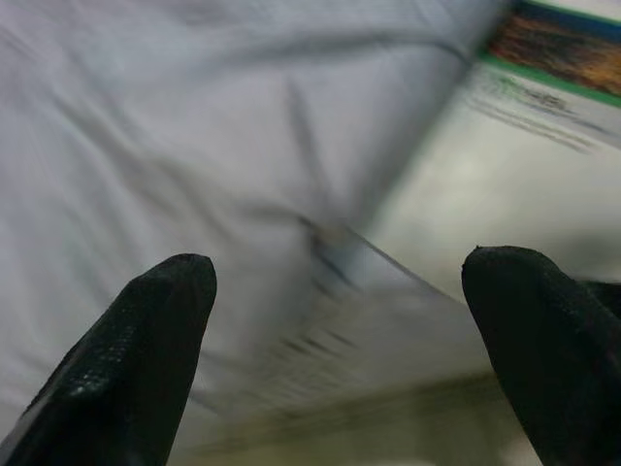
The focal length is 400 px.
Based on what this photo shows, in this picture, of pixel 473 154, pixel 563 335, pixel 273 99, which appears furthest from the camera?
pixel 473 154

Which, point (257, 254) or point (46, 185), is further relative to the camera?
point (46, 185)

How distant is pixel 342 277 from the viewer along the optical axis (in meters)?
0.247

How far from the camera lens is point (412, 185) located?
0.255 metres

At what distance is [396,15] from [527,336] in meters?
0.233

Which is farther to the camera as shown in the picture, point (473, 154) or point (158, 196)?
point (473, 154)

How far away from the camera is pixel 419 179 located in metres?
0.256

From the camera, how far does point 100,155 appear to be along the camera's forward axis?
8.64 inches

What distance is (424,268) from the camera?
0.243 metres

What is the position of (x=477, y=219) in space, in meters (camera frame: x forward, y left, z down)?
(0.243, -0.106, -0.008)

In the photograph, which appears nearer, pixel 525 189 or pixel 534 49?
pixel 525 189

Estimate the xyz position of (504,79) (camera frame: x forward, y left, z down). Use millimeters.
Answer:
(278, -142, -111)

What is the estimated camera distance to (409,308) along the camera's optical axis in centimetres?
26.9

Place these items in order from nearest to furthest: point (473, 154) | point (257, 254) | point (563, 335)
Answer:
point (563, 335) → point (257, 254) → point (473, 154)

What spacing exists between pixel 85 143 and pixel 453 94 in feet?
0.752

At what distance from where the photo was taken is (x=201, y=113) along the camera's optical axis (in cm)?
21.9

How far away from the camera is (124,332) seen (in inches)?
2.46

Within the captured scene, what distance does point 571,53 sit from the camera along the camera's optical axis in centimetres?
28.1

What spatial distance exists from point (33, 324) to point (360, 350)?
222mm

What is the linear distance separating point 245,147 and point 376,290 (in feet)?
0.406

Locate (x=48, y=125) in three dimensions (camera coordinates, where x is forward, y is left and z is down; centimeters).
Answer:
(23.2, 15.7, -6.4)

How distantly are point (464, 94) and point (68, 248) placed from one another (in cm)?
26.8

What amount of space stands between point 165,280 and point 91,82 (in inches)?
8.78
